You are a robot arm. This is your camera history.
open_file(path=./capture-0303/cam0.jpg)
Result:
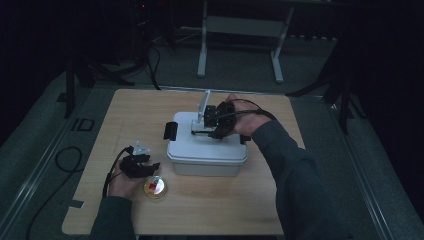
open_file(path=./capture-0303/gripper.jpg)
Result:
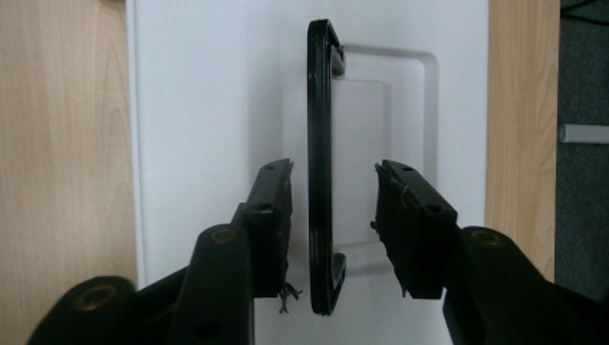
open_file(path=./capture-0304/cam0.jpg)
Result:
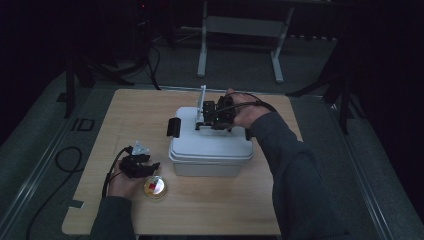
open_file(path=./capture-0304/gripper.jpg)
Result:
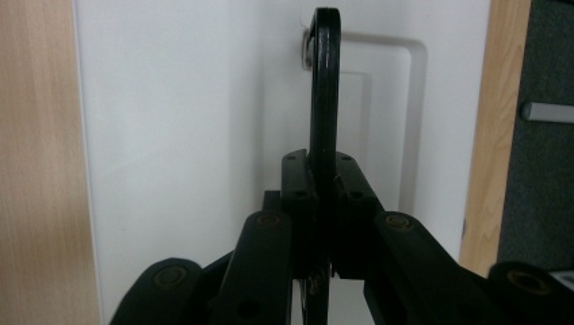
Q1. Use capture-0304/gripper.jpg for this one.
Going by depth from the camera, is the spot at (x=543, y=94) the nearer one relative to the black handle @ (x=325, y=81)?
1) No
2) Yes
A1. 1

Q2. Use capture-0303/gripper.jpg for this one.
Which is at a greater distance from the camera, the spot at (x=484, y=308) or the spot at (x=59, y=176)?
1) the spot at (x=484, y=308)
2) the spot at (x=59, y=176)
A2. 2

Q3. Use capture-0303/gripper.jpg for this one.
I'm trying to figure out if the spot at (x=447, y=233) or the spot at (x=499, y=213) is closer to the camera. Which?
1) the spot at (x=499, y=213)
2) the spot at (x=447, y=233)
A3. 2

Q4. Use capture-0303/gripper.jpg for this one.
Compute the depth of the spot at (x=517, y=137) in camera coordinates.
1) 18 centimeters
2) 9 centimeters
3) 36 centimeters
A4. 3

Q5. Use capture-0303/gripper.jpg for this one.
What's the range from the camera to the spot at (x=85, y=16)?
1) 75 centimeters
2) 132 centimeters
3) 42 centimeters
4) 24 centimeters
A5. 4

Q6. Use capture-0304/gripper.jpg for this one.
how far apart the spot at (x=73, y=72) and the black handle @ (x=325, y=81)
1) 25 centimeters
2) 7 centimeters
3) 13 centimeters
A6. 1

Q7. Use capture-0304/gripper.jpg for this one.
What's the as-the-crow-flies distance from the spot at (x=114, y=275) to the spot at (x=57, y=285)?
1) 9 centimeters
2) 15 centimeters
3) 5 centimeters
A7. 3

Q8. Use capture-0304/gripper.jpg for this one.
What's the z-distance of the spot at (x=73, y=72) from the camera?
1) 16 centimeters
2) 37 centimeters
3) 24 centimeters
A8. 3

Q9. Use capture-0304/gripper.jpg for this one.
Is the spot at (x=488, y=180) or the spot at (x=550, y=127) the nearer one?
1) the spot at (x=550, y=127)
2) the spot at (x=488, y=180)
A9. 2

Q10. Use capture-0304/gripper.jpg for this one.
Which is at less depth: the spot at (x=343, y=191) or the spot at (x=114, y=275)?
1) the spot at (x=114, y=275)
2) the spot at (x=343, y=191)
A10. 2

